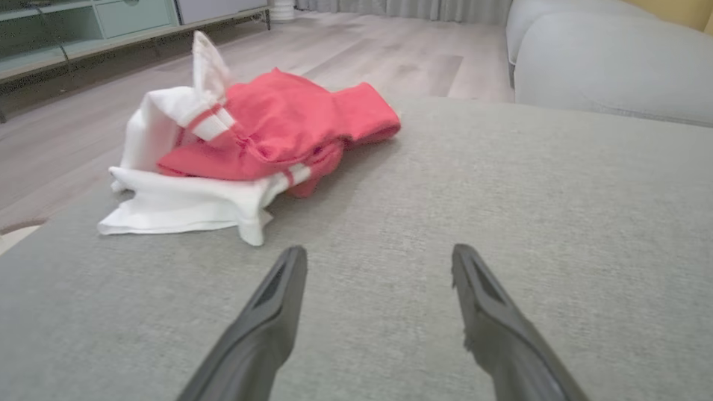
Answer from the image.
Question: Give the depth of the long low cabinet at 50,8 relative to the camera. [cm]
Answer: Depth: 147.0 cm.

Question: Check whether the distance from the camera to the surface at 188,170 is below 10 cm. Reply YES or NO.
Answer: NO

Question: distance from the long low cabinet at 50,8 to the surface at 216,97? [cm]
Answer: Best guess: 181.0 cm.

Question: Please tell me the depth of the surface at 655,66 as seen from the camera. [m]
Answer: 0.634 m.

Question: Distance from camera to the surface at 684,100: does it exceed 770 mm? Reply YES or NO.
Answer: NO

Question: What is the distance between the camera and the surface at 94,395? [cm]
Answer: Somewhere near 15.3 cm.

